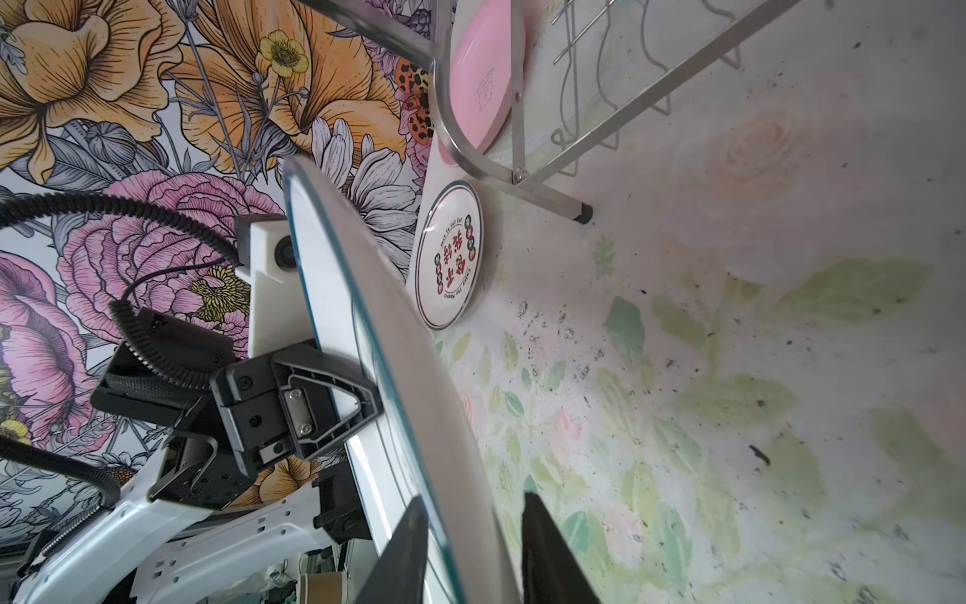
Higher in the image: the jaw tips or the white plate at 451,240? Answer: In the image, the white plate at 451,240 appears higher than the jaw tips.
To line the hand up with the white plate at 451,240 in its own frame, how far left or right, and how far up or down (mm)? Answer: Shift 28 mm to the left and 43 mm down.
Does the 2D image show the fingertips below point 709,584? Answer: No.
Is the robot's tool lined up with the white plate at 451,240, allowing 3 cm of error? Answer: No.
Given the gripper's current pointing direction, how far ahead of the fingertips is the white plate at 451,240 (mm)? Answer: It's 445 mm.
